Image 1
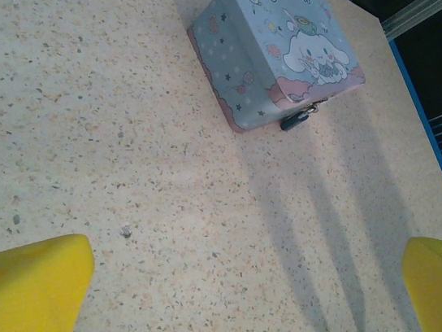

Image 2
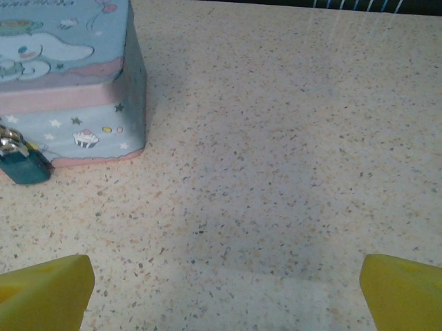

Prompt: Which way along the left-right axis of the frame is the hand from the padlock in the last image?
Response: right

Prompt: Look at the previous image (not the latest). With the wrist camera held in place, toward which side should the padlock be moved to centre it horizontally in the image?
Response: left

